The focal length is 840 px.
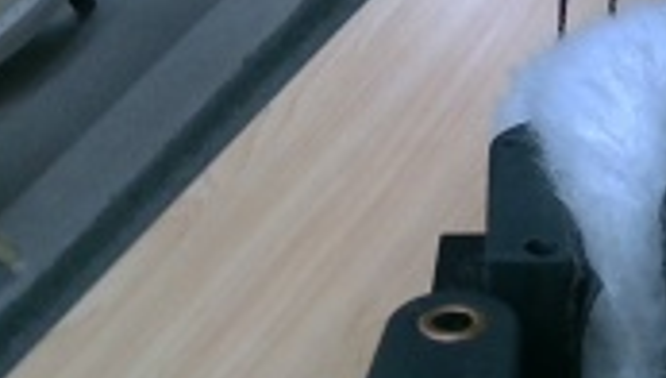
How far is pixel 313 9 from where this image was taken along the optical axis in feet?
5.169

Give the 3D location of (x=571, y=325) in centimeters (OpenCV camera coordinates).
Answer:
(2.3, 1.3, 7.9)

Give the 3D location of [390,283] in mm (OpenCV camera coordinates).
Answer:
(31, 49, 438)

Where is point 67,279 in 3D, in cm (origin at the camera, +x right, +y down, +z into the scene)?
(-41.9, 14.5, 148.8)

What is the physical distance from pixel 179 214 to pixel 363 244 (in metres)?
0.138

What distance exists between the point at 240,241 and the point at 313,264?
0.056 meters

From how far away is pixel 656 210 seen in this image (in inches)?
3.49

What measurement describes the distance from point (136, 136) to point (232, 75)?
0.205 meters

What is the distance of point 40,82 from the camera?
72.60 inches

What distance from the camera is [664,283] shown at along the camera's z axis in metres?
0.085

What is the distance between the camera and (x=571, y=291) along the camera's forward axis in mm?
78

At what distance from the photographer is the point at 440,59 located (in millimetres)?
509

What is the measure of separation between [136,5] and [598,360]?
1.861 metres

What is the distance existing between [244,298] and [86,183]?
1.184 metres

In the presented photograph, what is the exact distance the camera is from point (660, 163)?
0.311ft

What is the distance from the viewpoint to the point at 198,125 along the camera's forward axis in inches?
60.84

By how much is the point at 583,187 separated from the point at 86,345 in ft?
1.524

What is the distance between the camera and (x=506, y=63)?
0.481 meters
